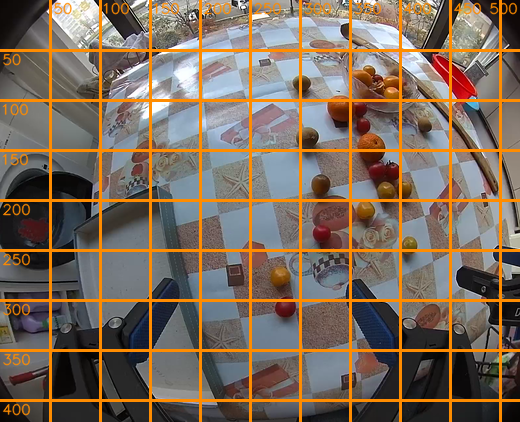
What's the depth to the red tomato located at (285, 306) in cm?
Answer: 19.4
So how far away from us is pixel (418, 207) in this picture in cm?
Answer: 20.8
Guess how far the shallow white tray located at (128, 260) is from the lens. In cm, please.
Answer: 24.3
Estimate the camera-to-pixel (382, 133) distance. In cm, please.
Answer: 23.6
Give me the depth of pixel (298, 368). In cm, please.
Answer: 18.8
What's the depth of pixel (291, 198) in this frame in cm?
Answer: 23.4
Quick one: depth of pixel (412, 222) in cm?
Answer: 20.6
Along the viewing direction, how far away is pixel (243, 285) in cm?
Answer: 22.1
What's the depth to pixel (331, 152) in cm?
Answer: 24.0
